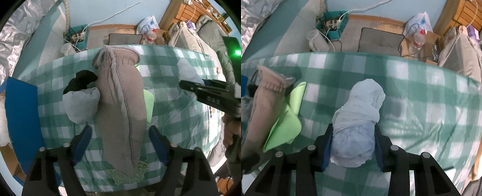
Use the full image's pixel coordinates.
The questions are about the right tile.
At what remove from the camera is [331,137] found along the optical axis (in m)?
0.090

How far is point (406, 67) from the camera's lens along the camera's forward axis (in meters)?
0.155

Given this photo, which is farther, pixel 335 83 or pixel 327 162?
pixel 335 83

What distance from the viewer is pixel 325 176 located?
14.1cm

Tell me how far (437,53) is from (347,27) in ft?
2.989

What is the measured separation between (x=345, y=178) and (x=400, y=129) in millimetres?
115

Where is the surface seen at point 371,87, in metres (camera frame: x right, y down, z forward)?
(0.010, -0.011, 0.110)

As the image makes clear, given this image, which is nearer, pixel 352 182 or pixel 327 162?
pixel 327 162

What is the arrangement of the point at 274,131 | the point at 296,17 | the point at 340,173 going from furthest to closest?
the point at 296,17 > the point at 340,173 > the point at 274,131

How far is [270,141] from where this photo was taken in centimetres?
10.8

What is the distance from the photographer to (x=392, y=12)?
0.809m

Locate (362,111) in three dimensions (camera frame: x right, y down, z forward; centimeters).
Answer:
(0.1, 1.1, 9.1)

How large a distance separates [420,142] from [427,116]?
0.129 feet

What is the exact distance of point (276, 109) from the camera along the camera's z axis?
0.123m

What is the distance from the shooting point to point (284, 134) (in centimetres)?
12.7

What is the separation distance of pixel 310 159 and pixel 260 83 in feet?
0.457

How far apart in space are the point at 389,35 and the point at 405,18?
0.503 m

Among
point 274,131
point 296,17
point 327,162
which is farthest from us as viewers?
point 296,17

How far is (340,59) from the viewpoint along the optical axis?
17.0 centimetres

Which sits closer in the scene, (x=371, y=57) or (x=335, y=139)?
(x=335, y=139)

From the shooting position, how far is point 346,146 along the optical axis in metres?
0.078

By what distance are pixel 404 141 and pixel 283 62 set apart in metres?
0.274

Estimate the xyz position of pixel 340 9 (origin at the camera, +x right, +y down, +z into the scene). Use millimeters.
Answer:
(-201, -960, 891)
